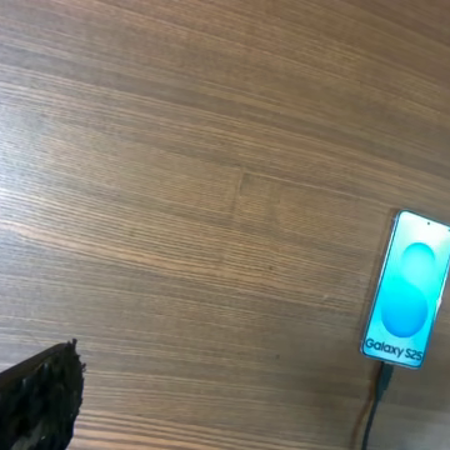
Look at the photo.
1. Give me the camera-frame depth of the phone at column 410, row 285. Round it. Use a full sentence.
The depth of the phone at column 410, row 285 is 40 centimetres.
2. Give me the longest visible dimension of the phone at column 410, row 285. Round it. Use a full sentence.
From one end to the other, the phone at column 410, row 285 is roughly 15 centimetres.
